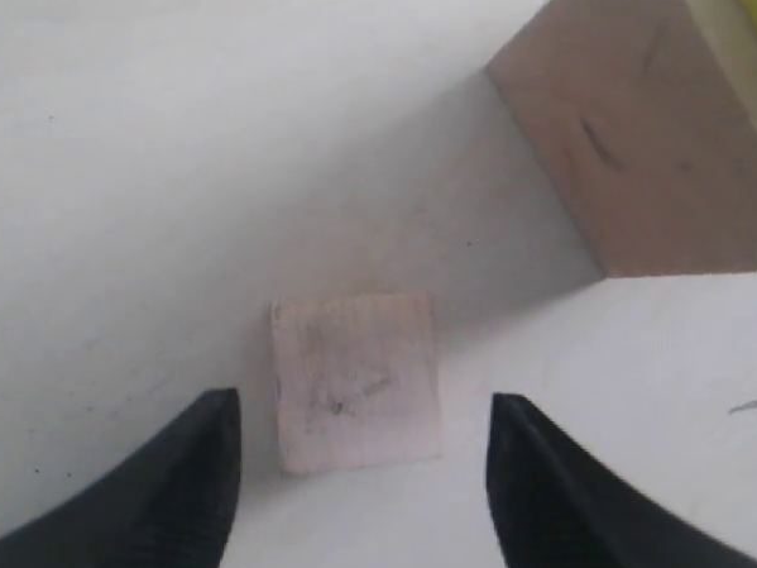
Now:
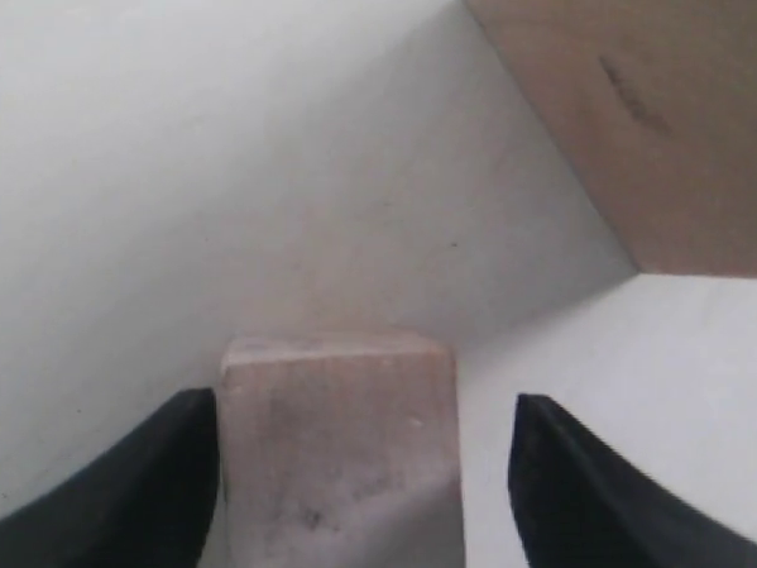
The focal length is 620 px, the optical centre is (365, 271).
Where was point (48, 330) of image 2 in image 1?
[172, 281]
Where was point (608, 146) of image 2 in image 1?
[584, 179]
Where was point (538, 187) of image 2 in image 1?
[533, 208]
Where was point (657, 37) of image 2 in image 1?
[616, 105]
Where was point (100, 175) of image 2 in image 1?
[219, 173]
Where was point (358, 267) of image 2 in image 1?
[397, 255]
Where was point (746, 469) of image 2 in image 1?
[682, 437]
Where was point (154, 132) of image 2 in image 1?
[259, 146]
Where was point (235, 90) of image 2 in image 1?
[319, 121]
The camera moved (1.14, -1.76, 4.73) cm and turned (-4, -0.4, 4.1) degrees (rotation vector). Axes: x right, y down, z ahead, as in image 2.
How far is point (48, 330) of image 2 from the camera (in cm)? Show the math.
Match in image 1: (172, 281)
Lens distortion: small
Corrected for the turn = (172, 281) rotated by (4, 0.4, -4.1) degrees = (176, 251)
Parallax in x = 176 - 48 = 128 px
Pixels from centre = 176 - 365 = -189 px
Depth = (focal length * move right - pixels from centre * move ahead) / parallax = (620 * 1.14 - (-189) * 4.73) / 128 = (706.8 - (-893.97)) / 128 = 1600.77 / 128 = 12.5 cm
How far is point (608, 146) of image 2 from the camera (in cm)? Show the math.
Match in image 1: (584, 179)
Lens distortion: small
Corrected for the turn = (584, 179) rotated by (4, 0.4, -4.1) degrees = (583, 118)
Parallax in y = 118 - 146 = -28 px
Pixels from centre = 118 - 271 = -153 px
Depth = (focal length * move down - pixels from centre * move ahead) / parallax = (620 * (-1.76) - (-153) * 4.73) / (-28) = (-1091.2 - (-723.69)) / (-28) = -367.51 / (-28) = 13.1 cm
